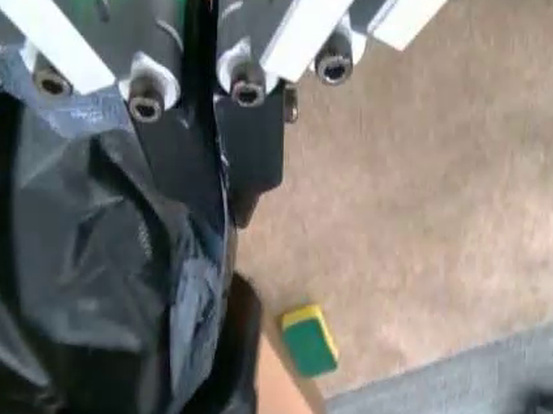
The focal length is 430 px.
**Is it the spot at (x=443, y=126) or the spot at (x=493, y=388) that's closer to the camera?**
spot at (x=443, y=126)

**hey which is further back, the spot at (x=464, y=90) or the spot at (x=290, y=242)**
spot at (x=290, y=242)

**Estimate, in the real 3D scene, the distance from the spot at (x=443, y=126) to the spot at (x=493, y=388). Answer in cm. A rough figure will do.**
46

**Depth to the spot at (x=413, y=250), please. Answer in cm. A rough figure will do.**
65

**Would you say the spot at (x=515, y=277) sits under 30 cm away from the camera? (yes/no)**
no

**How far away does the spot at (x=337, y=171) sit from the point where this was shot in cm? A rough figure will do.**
59

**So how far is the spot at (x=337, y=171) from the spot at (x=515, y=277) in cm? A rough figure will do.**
33

